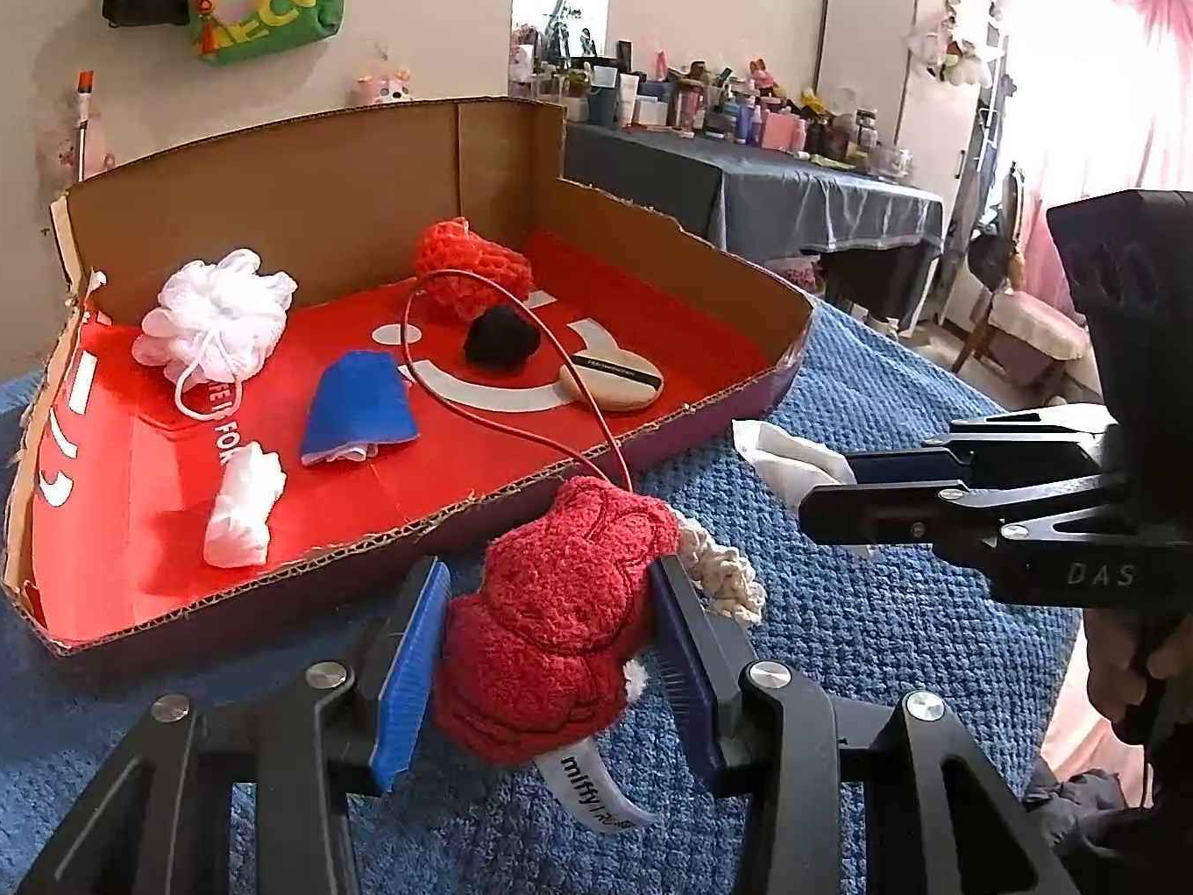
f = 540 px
Of the pair the black pompom at <502, 337> and the red plush toy at <536, 649>, the one farther out is the black pompom.
To fit around the red plush toy at <536, 649>, the fingers should spread 3.7 cm.
The breadth of the black pompom at <502, 337> is about 3.6 cm.
The cardboard box at <337, 195> sits 32.6 cm from the camera.
